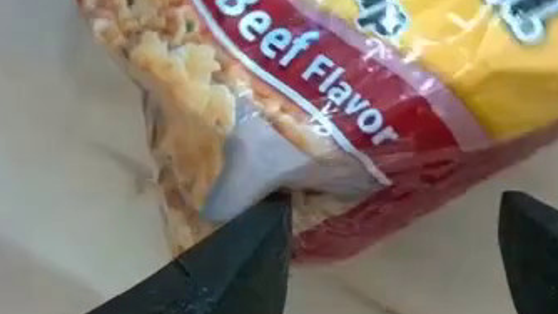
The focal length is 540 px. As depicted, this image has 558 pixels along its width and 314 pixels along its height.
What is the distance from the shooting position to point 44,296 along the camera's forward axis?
212mm

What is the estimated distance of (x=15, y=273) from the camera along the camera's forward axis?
21.6 centimetres

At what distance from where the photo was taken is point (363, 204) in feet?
0.378

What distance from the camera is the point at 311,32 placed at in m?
0.111

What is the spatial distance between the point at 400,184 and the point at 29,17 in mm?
160

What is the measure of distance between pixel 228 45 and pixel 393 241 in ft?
0.254

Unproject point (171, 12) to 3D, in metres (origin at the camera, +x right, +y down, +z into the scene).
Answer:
(-0.024, -0.033, 0.126)

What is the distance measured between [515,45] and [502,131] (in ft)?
0.055

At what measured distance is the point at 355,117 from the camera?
0.104m

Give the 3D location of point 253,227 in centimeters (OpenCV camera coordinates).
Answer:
(-0.4, 1.1, 8.9)

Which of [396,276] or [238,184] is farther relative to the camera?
[396,276]

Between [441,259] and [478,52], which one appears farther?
[441,259]

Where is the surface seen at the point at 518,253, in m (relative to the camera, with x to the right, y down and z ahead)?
(0.043, 0.018, 0.095)

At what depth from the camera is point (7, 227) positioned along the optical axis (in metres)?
0.217

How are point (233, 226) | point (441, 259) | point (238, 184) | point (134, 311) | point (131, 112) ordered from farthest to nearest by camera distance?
1. point (131, 112)
2. point (441, 259)
3. point (238, 184)
4. point (233, 226)
5. point (134, 311)

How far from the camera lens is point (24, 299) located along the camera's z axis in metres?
0.215

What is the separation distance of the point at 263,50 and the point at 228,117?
0.016m

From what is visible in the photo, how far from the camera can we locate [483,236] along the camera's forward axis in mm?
147

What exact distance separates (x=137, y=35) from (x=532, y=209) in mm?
93

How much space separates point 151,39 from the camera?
12.7cm

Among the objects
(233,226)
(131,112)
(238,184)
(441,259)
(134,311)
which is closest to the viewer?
(134,311)

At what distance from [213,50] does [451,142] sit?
54mm

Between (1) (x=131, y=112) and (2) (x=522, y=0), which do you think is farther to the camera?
(1) (x=131, y=112)
